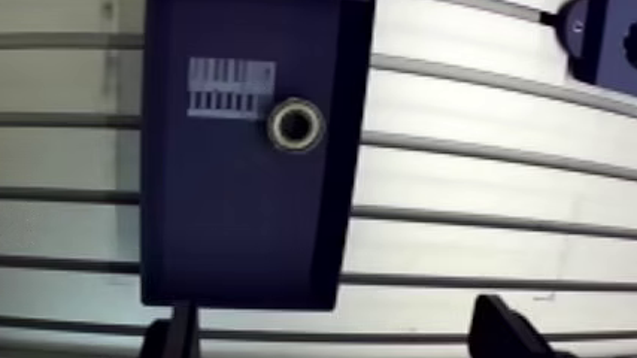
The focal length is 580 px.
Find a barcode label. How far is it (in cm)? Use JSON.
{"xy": [231, 82], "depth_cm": 32.8}
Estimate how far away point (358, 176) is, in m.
0.365
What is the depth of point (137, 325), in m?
0.411
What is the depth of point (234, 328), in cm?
40.8
